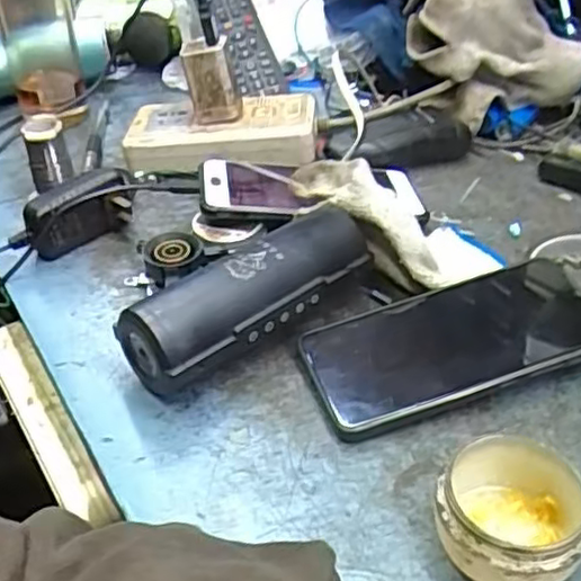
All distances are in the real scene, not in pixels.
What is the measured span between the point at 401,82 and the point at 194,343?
0.40 meters

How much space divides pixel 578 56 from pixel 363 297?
30.2 cm

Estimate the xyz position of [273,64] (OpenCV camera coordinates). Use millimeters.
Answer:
(-16, -206, 677)

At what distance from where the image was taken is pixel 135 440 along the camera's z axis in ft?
1.25

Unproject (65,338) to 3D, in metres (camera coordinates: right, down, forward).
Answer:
(-0.136, 0.029, 0.450)

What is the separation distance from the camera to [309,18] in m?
0.69

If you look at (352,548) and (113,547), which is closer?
(113,547)

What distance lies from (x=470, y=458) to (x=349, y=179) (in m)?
0.19

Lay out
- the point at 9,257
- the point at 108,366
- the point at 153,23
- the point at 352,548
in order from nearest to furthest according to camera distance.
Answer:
the point at 352,548
the point at 108,366
the point at 9,257
the point at 153,23

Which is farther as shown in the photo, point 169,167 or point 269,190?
point 169,167

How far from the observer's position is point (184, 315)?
1.277 feet

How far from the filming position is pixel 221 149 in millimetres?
575

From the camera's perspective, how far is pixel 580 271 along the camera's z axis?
0.48 metres

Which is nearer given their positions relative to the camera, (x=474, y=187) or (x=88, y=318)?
(x=88, y=318)

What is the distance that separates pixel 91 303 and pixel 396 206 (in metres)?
0.20

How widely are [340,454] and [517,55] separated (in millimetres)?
379

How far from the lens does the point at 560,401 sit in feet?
1.30

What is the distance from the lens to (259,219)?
1.633 feet

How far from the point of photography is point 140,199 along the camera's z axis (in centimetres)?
55.0

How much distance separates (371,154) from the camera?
0.56 meters

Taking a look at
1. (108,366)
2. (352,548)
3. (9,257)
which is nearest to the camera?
(352,548)

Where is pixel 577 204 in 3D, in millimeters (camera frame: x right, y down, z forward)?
(208, -63, 541)

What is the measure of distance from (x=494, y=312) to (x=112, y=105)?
17.43 inches
